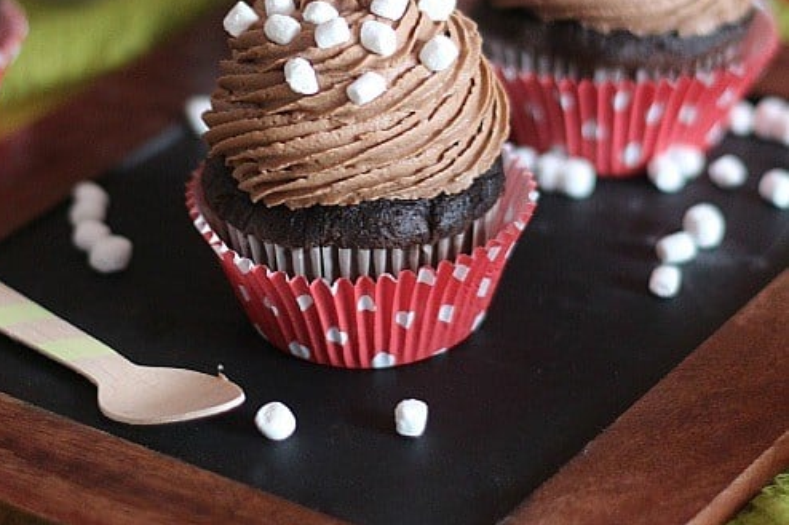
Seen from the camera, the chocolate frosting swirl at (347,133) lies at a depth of fifty-one centimetres.
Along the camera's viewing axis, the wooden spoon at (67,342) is fifty-three centimetres out.
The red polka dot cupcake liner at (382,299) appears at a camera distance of fifty-three centimetres.
